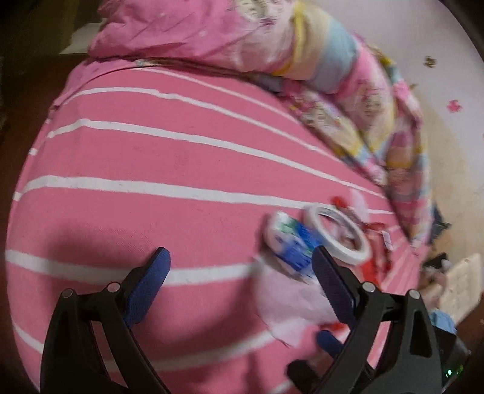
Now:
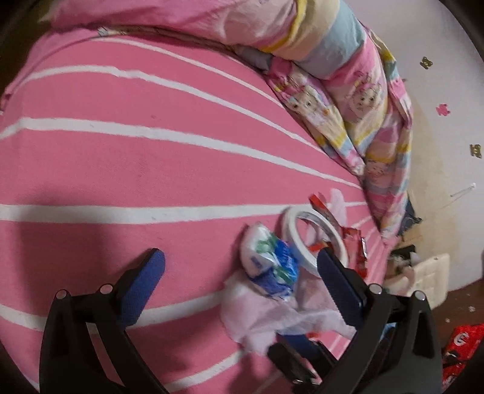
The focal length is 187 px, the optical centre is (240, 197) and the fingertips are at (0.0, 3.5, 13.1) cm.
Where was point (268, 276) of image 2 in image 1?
[294, 252]
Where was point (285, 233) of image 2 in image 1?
[309, 224]
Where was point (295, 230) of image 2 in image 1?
[319, 223]
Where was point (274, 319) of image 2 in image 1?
[304, 299]
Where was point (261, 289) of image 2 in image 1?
[288, 267]
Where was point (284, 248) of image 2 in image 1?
[307, 231]
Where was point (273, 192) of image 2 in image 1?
[296, 190]
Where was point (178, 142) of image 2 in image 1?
[212, 145]
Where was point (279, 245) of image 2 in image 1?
[302, 228]
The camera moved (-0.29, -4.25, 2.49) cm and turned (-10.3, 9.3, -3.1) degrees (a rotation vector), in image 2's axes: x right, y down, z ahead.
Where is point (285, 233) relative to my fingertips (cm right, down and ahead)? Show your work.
In image 1: (309, 224)
Lens distortion: small
Without the rotation = (309, 224) rotated by (10.3, -9.3, 3.1) degrees = (275, 192)
Shift in y = 192 - 233 = -41 px
Pixels from centre = 192 - 197 = -5 px
Depth = (focal length · move down - pixels from centre · move ahead) / shift = (187 · (-4.25) - (-5) · 2.49) / (-41) = (-794.75 - (-12.45)) / (-41) = -782.3 / (-41) = 19.1 cm
Right of the camera = (x - centre x) · depth / focal length = (285 - 240) · 19.1 / 187 = 4.6 cm
Down from the camera = (y - centre y) · depth / focal length = (233 - 197) · 19.1 / 187 = 3.7 cm
From the fingertips = (right, down, depth) - fingertips = (4.6, 3.7, 19.1) - (0.0, 3.5, 13.1) = (4.6, 0.2, 6.0) cm
Would the fingertips close on that exact spot? no
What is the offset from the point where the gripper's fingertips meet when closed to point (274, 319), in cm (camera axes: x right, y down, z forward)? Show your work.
In image 1: (304, 299)
Lens distortion: too large to triangulate
Depth ≈ 13.3 cm
Right of the camera ≈ 2.9 cm
Down from the camera ≈ 10.3 cm
From the fingertips = (right, down, depth) - fingertips = (2.9, 10.3, 13.3) - (0.0, 3.5, 13.1) = (2.9, 6.8, 0.2) cm
Would the fingertips close on that exact spot? no
